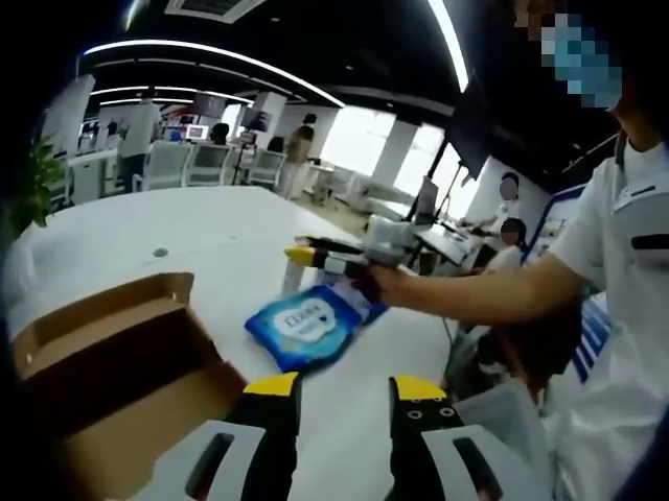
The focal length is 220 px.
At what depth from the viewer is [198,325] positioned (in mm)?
188

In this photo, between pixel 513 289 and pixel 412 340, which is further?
pixel 412 340

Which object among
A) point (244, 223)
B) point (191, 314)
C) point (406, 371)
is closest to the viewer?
point (191, 314)

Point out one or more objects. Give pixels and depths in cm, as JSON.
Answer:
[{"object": "blue soft pack", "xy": [310, 324], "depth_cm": 33.3}, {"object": "white desk", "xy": [188, 224], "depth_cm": 51.7}]

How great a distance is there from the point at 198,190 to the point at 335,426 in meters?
1.03

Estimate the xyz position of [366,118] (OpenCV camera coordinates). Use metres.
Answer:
(0.516, -3.640, 4.274)

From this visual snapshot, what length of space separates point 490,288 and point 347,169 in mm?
4662

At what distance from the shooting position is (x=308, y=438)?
20.7 centimetres

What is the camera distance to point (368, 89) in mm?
3163

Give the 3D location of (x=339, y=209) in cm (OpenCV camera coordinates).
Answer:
(-11.4, -133.4, 455.0)

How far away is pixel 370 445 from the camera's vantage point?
0.720 ft

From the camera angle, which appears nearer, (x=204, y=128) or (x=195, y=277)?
(x=195, y=277)

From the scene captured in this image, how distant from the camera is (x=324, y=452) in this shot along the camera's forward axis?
19.6 cm

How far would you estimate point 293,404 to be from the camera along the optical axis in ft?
0.26

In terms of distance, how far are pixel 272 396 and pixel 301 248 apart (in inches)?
11.08

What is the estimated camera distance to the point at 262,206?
86.0 centimetres

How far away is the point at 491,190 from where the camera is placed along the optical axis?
3.30 m

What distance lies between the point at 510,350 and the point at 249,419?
99.1cm
